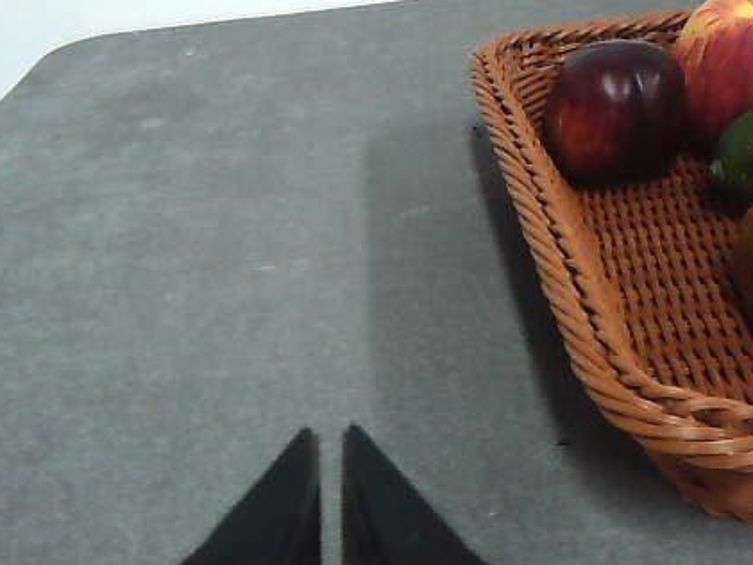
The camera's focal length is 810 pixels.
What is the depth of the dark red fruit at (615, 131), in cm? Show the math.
Actual size ≈ 6.4 cm
Edges: (607, 41), (620, 183)
Size in the image = √((620 − 607)² + (183 − 41)²) = 143 px
Depth = focal length × actual size / size in the image = 810 × 6.4 / 143 = 36.3 cm
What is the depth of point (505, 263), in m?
0.357
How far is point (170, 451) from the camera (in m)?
0.287
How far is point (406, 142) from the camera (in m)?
0.473
